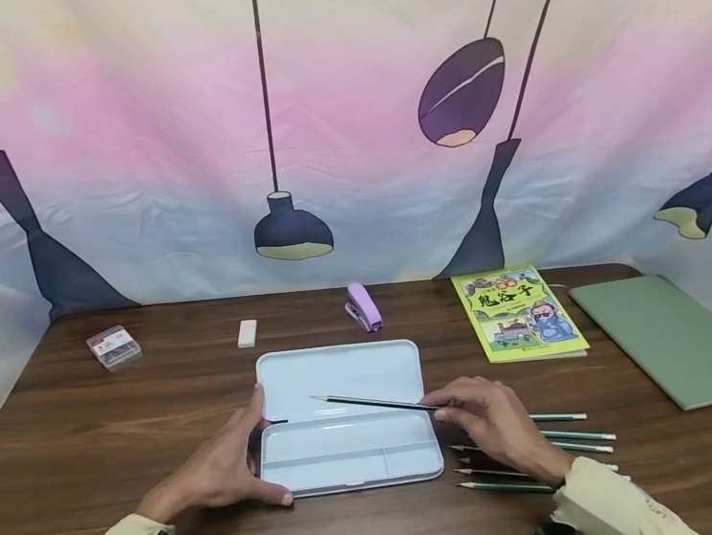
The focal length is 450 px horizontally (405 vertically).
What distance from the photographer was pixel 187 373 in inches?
24.08

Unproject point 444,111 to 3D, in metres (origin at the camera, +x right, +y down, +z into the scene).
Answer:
(0.100, -0.195, 0.512)

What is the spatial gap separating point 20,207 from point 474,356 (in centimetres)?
62.2

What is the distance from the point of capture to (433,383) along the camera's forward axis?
605 millimetres

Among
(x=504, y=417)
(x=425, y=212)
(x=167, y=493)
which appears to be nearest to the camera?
(x=167, y=493)

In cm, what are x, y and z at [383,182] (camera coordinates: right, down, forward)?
(3.5, -11.9, 57.1)

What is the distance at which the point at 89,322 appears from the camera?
0.706m

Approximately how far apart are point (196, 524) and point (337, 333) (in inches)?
12.68

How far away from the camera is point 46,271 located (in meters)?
0.631

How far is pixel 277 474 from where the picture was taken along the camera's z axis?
1.587ft

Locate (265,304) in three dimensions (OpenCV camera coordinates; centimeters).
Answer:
(-14.8, 6.7, 73.3)

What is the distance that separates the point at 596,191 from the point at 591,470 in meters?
0.439

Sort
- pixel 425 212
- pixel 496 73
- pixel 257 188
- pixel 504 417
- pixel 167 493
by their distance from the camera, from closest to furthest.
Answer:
pixel 167 493 → pixel 504 417 → pixel 496 73 → pixel 257 188 → pixel 425 212

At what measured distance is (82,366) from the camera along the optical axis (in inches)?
24.40

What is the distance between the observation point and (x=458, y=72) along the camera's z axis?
474 millimetres

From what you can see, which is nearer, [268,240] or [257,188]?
[257,188]

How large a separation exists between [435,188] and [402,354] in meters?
0.243

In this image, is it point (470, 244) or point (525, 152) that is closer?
point (525, 152)

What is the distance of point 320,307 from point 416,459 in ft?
1.012

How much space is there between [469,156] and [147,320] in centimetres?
55.2

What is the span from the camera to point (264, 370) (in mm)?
541

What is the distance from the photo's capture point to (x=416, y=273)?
75.7cm

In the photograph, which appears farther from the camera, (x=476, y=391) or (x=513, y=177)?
(x=513, y=177)
